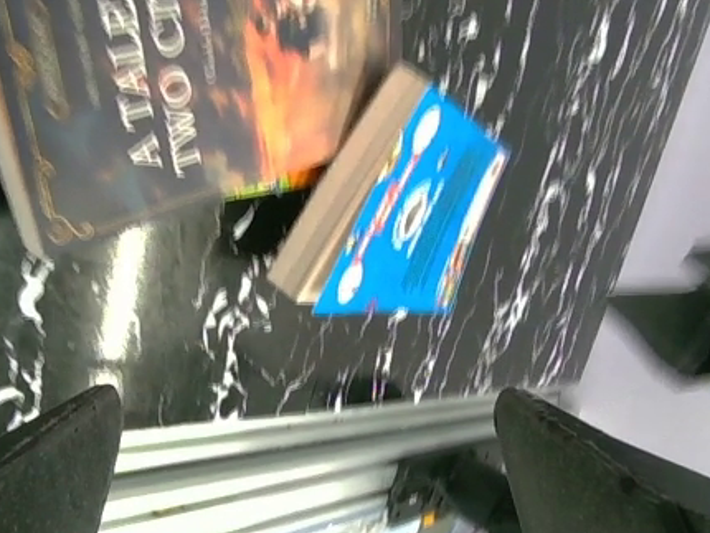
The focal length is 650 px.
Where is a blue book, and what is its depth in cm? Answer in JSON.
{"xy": [405, 240], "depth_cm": 39.5}
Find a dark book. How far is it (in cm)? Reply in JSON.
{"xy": [165, 60], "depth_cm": 25.1}
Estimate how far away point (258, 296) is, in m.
0.390
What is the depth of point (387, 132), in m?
0.320
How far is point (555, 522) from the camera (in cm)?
11.3
